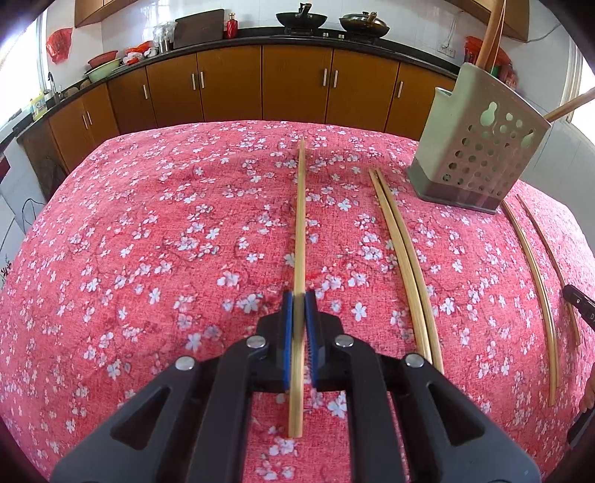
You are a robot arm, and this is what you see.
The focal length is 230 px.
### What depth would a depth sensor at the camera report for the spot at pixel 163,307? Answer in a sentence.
I'd say 118 mm.

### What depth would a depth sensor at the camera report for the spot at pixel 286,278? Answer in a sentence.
I'd say 139 mm.

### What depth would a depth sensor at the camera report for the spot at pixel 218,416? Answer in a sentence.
I'd say 44 mm.

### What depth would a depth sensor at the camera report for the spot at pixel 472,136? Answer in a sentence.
I'd say 137 mm.

